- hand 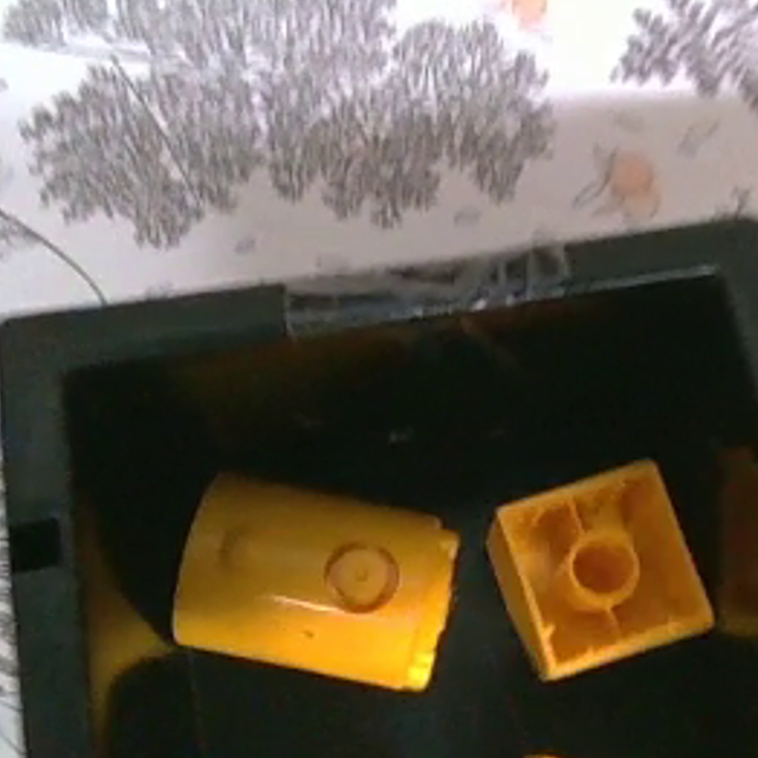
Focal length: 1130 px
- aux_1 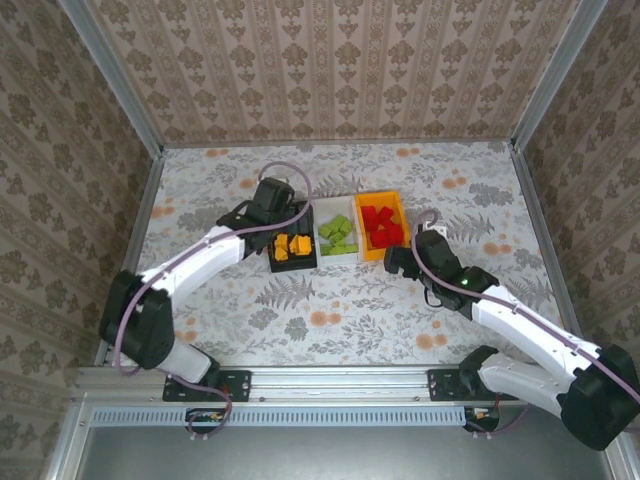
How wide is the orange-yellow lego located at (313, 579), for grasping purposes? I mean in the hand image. Roughly 33 mm.
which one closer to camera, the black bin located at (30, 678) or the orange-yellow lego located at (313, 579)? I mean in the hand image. The black bin.
